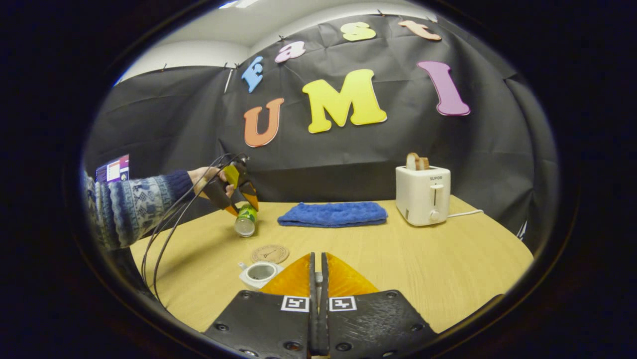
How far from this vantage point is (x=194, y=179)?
0.30 metres

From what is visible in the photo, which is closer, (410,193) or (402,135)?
(410,193)

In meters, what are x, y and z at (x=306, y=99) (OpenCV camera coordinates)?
(-0.072, -0.467, 0.678)

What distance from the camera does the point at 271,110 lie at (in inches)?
30.87

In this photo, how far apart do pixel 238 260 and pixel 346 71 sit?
2.937 ft

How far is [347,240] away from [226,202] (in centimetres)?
31.6

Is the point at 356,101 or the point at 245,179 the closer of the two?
the point at 245,179

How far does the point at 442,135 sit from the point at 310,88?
63.8 centimetres

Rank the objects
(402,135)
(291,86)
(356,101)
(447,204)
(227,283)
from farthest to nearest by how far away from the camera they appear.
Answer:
1. (291,86)
2. (356,101)
3. (402,135)
4. (447,204)
5. (227,283)

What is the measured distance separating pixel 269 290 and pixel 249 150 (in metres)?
0.94

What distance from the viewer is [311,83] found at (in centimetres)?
65.1

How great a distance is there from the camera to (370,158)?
1.895ft

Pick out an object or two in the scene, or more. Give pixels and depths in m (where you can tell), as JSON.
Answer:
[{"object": "wooden table", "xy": [448, 259]}, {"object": "bottle", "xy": [245, 220], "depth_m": 0.407}, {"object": "white teapot", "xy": [260, 273]}, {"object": "white toaster", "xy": [423, 195], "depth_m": 0.326}, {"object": "folded blue cloth", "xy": [332, 214], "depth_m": 0.509}, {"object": "patterned sleeve", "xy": [129, 206]}]

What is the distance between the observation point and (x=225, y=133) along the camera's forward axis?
95.9 centimetres

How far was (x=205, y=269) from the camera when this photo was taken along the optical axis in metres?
0.24

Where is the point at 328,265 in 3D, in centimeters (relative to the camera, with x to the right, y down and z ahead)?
(0.6, 7.5, 11.3)

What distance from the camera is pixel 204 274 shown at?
218 millimetres

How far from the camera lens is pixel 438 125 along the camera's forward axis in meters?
0.42
